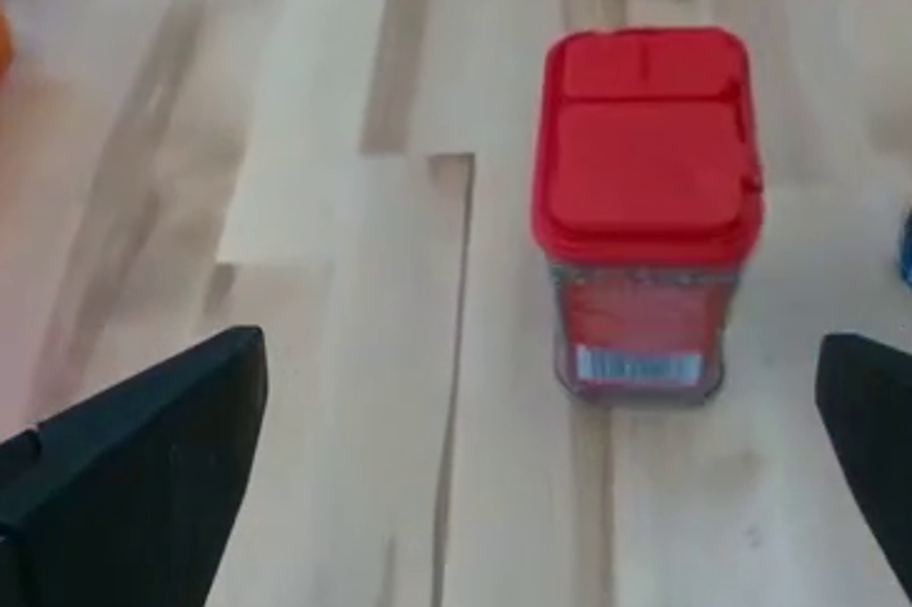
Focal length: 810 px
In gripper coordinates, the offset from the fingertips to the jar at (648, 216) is 0.02 m right, 0.00 m up and 0.06 m forward.
